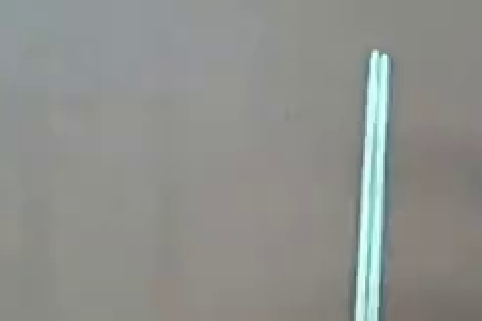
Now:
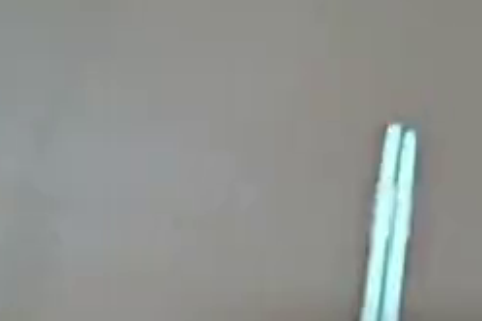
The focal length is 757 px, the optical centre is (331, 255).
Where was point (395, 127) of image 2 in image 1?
[375, 53]
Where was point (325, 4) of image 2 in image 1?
out of view
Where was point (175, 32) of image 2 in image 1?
[253, 5]
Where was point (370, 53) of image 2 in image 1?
[362, 8]
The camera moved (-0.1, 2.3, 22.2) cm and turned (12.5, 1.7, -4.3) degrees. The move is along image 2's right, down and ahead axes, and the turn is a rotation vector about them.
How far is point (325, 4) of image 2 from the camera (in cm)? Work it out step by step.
In image 1: out of view, so can't triangulate
Estimated depth ≈ 25.8 cm
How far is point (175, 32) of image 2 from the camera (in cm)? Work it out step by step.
In image 1: (253, 5)
Lens distortion: small
Corrected for the turn = (253, 5) rotated by (-12.5, -1.7, 4.3) degrees = (246, 172)
Shift in y = 172 − 32 = 140 px
Pixels from centre = 172 − 255 = -83 px
Depth = (focal length × move down − pixels from centre × move ahead) ÷ shift = (757 × 2.3 − (-83) × 22.2) ÷ 140 = (1741.1 − (-1842.6)) ÷ 140 = 3583.7 ÷ 140 = 25.6 cm
